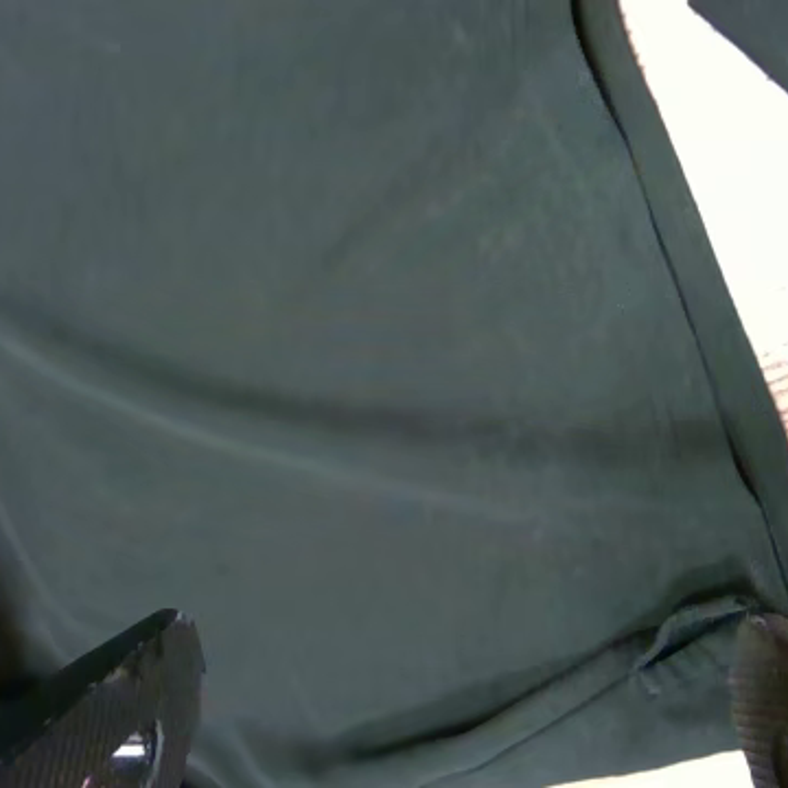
<question>how far do I still have to push forward to be even with the black cloth at (287,368)
In cm, please. A rough figure will do.</question>
<answer>Roughly 19cm.</answer>
<question>The black cloth at (287,368): left or right of the hand?</question>
<answer>Left, as far as I can tell.</answer>
